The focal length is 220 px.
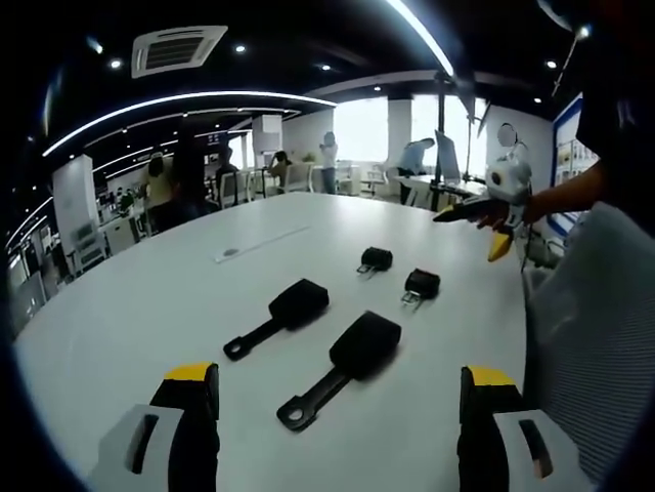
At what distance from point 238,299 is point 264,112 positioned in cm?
645.8

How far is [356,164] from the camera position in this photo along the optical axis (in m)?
4.527

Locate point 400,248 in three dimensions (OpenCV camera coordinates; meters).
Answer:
(0.143, -0.029, 0.479)

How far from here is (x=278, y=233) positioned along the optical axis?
1.894ft

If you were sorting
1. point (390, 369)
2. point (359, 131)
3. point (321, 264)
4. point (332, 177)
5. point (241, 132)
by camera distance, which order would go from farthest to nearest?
point (241, 132)
point (359, 131)
point (332, 177)
point (321, 264)
point (390, 369)

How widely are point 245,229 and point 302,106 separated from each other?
19.839 feet

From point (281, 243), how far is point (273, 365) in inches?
13.47

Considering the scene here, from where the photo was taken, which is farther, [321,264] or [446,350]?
[321,264]

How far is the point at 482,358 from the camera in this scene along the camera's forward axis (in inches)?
8.03

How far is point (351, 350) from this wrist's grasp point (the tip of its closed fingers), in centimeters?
9.6

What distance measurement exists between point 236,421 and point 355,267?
0.322 metres

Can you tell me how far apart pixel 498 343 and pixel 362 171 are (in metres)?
4.717

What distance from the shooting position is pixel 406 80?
10.494ft

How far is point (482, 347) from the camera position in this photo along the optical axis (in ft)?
0.715

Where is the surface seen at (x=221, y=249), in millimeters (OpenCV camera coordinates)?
(-293, -30, 490)

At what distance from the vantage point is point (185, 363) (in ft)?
0.641

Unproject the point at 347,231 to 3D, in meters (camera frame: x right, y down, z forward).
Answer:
(0.026, -0.081, 0.576)

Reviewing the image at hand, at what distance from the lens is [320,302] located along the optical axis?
293mm

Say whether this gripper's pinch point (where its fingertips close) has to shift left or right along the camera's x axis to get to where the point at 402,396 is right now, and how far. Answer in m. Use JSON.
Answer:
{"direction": "right", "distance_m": 0.061}

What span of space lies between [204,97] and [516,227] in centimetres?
555.0

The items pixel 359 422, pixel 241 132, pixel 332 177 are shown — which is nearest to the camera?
pixel 359 422

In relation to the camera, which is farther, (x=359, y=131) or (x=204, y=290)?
(x=359, y=131)

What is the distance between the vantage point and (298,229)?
60.1 centimetres

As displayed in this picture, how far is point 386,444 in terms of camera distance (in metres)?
0.135

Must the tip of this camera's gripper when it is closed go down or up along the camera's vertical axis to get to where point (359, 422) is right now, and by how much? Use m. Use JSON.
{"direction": "down", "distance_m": 0.088}

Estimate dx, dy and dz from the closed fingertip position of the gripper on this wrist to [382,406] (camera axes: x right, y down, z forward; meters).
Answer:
(0.039, 0.080, 0.056)

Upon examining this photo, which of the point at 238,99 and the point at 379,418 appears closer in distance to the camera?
the point at 379,418
